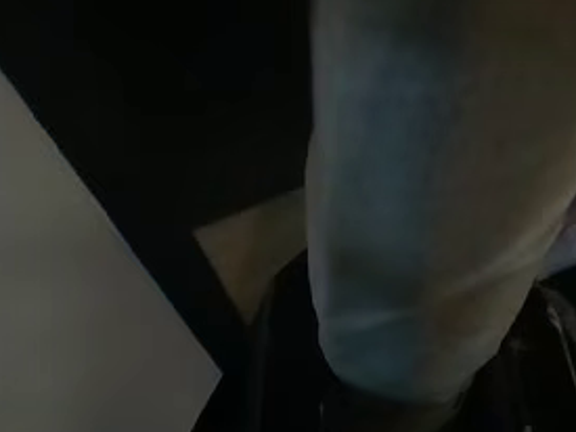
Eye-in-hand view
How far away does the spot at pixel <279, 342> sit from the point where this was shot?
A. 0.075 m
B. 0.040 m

A

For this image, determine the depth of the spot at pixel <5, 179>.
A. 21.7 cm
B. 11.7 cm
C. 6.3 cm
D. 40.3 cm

D

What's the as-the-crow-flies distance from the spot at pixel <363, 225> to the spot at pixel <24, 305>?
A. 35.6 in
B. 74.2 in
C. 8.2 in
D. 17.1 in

D

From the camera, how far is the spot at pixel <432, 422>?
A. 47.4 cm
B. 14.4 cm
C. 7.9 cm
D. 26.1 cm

C

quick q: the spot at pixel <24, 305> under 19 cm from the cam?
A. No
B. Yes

A

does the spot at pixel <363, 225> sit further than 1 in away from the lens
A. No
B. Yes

B

